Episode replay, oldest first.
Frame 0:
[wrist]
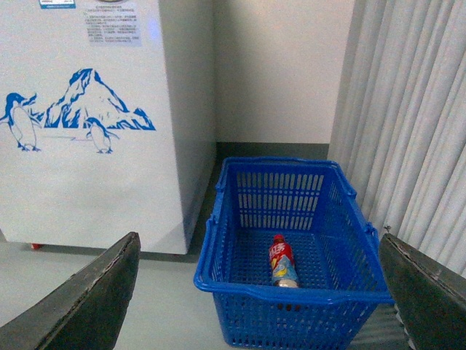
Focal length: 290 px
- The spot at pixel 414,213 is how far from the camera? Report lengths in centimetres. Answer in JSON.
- {"estimate_cm": 60.3}
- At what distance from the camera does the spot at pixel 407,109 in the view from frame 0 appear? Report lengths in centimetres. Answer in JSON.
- {"estimate_cm": 61.4}
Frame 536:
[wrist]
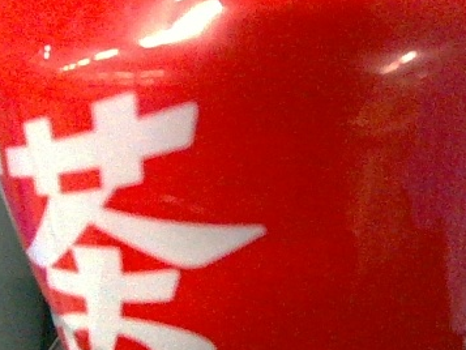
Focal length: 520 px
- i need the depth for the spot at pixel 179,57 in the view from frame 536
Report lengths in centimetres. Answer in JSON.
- {"estimate_cm": 6.3}
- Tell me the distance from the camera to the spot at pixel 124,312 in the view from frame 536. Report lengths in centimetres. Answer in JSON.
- {"estimate_cm": 6.7}
